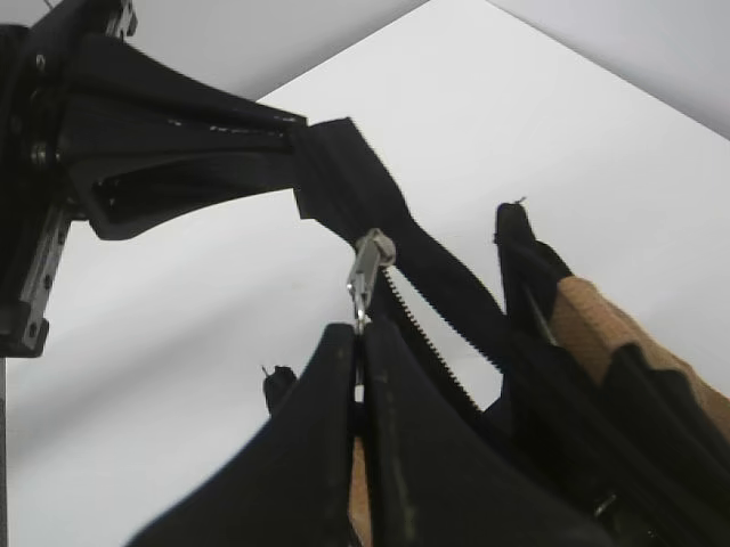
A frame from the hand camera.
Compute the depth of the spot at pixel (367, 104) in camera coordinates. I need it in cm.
56.7

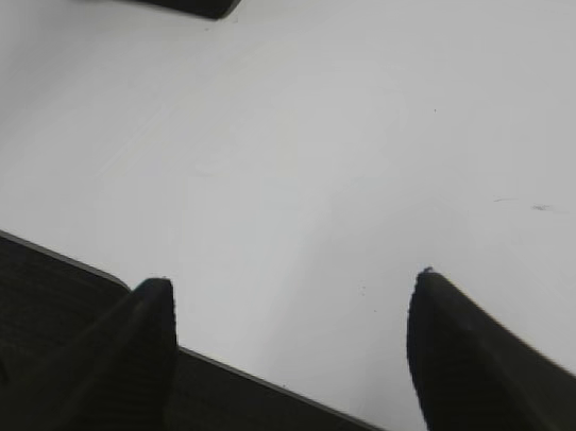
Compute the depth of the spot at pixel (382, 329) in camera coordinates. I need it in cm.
25.9

